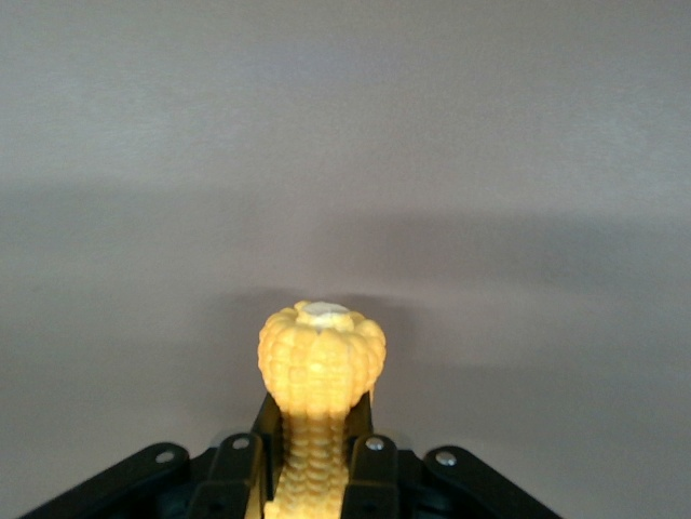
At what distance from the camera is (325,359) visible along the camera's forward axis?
13.7 centimetres

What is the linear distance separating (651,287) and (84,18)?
27.7 cm

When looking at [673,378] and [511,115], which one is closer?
[511,115]

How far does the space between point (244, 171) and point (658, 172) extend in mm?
180

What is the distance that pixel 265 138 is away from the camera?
0.601ft

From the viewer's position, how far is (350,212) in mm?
188

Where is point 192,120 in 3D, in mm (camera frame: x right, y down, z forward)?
(-68, -62, 183)

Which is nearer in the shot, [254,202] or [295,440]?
[295,440]

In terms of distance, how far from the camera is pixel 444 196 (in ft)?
0.606

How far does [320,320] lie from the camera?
0.147 m

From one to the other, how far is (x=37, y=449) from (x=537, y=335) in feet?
0.871

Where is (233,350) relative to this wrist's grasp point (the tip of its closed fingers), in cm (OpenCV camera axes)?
(-4.5, -1.6, 4.1)

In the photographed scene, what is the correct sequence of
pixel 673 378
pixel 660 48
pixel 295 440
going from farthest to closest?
1. pixel 673 378
2. pixel 660 48
3. pixel 295 440

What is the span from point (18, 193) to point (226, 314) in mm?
112

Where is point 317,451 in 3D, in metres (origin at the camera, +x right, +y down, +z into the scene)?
(-0.010, 0.063, 0.138)

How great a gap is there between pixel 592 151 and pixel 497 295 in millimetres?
74

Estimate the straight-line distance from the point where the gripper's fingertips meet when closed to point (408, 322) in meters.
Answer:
0.060

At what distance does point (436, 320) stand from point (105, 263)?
160mm

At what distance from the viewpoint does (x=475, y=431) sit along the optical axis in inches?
8.15

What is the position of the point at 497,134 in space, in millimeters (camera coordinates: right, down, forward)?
(64, -54, 179)

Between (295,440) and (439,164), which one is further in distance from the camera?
(439,164)

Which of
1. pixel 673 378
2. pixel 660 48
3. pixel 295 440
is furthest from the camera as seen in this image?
pixel 673 378

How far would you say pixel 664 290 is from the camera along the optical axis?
189mm

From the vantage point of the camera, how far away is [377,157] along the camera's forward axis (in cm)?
18.3

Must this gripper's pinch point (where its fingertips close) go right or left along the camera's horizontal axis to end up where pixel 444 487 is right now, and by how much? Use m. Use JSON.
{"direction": "right", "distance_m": 0.034}

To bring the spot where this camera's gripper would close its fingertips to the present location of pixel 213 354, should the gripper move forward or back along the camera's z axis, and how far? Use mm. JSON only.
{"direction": "forward", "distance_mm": 42}

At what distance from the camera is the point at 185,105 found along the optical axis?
182mm
